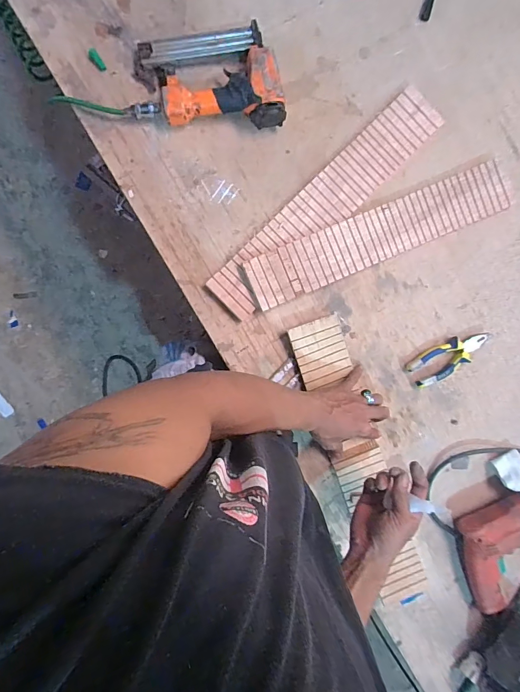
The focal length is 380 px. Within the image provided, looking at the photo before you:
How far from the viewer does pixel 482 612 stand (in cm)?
66.1

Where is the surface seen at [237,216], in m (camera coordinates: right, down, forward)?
(-0.040, -0.223, 0.661)

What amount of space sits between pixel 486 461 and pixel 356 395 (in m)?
0.282

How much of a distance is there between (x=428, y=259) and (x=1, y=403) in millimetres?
1459

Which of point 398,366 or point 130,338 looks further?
point 130,338

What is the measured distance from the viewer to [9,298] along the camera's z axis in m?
1.374

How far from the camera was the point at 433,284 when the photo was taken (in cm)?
69.4

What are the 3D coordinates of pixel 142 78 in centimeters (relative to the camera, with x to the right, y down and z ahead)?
(-19.5, -44.5, 63.9)

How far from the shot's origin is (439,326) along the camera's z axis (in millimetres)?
684

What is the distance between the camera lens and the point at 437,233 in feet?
2.239

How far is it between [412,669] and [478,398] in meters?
0.477

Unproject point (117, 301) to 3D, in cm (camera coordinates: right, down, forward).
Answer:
(-51.5, -16.1, 138.9)

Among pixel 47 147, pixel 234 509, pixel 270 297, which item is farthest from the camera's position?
pixel 47 147

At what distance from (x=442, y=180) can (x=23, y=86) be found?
1.447 metres

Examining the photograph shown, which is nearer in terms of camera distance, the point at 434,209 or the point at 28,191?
the point at 434,209

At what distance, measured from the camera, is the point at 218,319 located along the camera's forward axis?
0.661 m

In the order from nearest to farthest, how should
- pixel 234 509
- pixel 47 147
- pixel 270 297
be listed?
pixel 234 509
pixel 270 297
pixel 47 147

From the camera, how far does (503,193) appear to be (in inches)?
26.84

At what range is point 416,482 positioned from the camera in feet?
1.818

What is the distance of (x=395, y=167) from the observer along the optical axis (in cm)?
67.0

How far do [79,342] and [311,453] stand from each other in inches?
41.52

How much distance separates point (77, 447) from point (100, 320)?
4.217 feet

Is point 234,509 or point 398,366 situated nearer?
point 234,509
